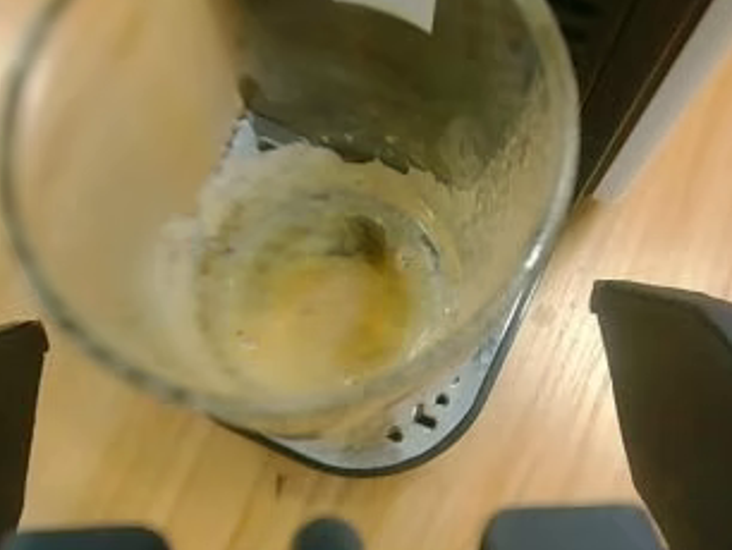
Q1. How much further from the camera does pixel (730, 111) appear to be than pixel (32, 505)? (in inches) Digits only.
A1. 1.2

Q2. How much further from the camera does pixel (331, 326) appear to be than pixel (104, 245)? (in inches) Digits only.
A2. 2.2

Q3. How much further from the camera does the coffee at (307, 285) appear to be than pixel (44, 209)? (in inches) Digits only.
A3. 2.9

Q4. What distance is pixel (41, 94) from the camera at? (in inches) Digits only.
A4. 3.6

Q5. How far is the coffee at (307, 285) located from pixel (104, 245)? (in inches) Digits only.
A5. 2.5

